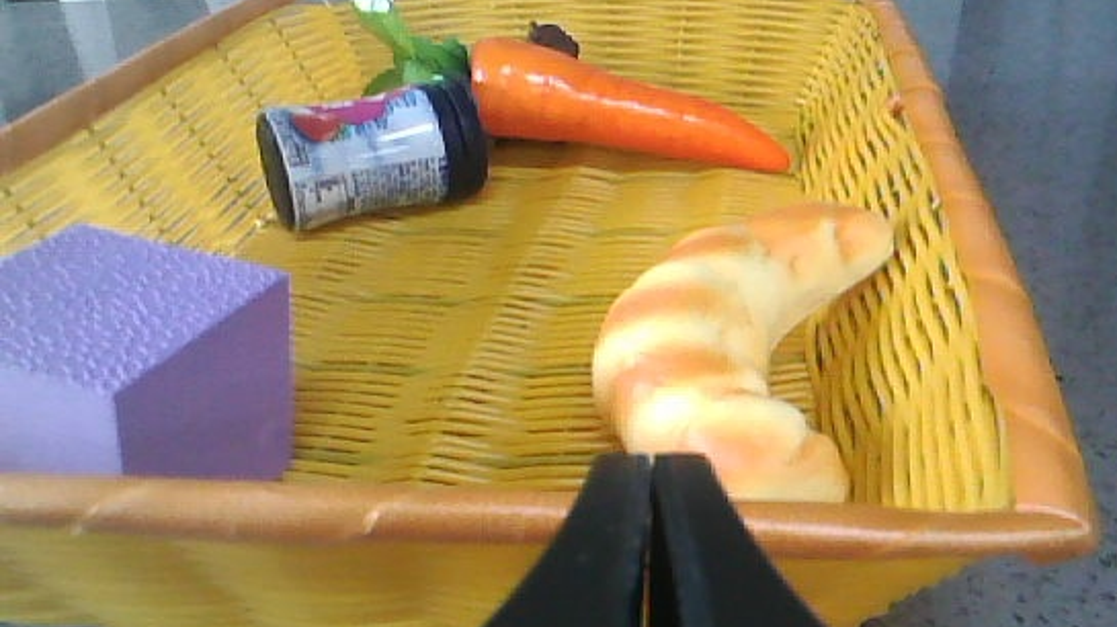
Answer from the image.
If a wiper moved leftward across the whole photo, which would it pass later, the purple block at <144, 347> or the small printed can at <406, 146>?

the purple block

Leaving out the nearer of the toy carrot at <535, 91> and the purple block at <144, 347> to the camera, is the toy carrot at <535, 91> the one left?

yes

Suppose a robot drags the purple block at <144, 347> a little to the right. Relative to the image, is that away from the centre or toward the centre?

toward the centre

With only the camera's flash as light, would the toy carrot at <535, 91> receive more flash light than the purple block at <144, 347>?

no

